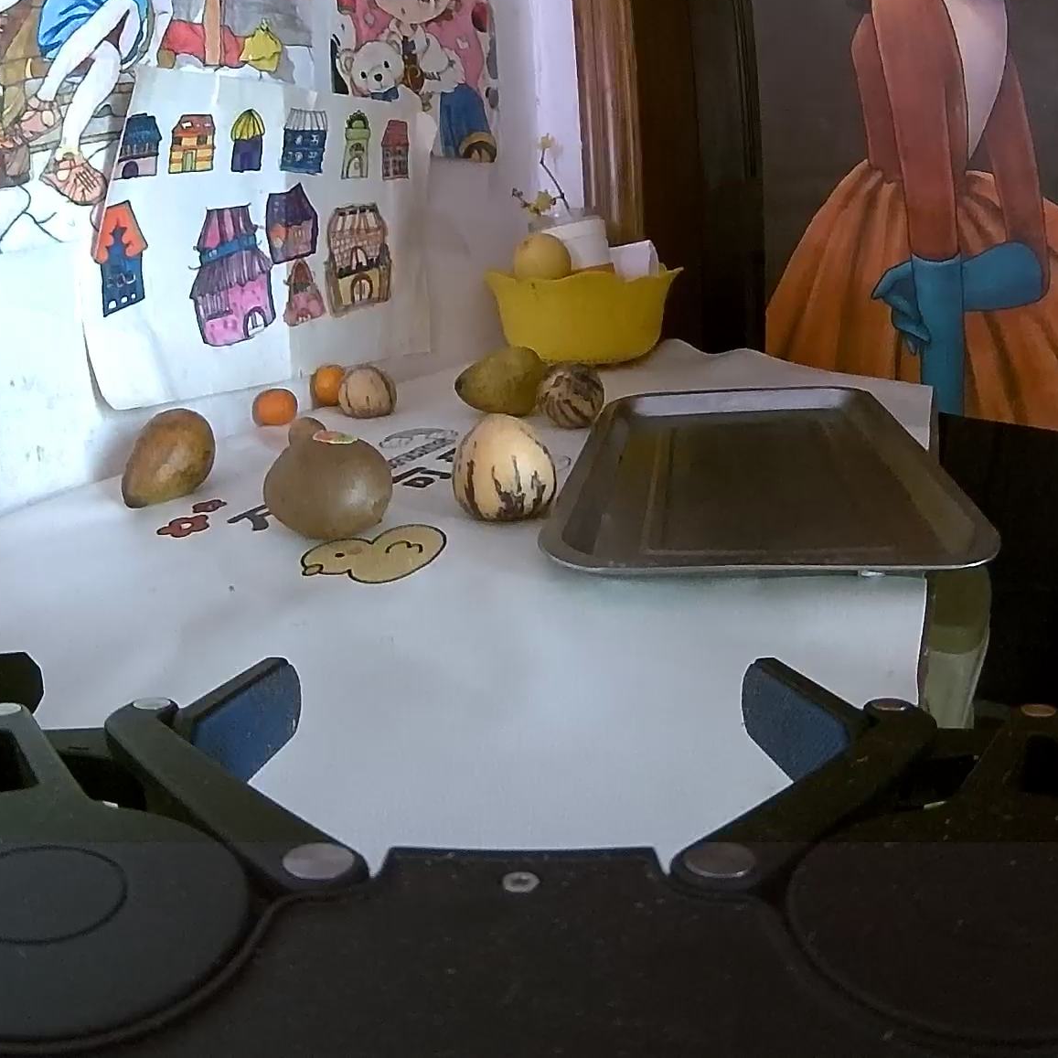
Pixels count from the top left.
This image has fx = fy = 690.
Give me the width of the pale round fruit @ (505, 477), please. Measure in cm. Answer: 5.0 centimeters.
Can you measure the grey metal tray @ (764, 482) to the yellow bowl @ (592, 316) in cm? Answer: 33.0 centimeters.
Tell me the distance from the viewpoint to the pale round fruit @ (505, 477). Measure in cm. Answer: 33.1 centimeters.
